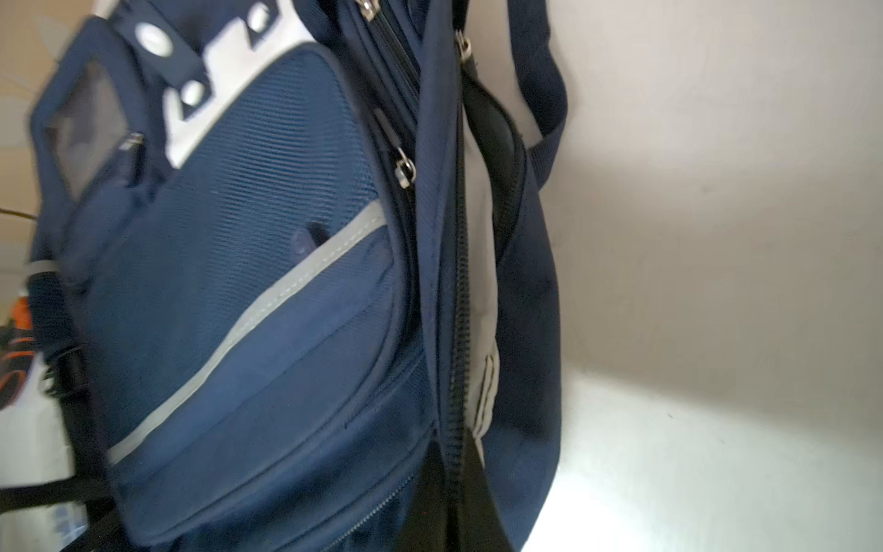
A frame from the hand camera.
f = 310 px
Query: By how much, and which way, is the backpack @ (292, 286) off to the side of the gripper?
1: 5.8 centimeters to the right 2: 5.8 centimeters to the left
Result: 2: 5.8 centimeters to the left
Query: Report the distance the backpack @ (292, 286) lies ahead of the fingertips along the gripper's heading.
1: 2.4 centimeters 2: 3.8 centimeters
Result: 2: 3.8 centimeters
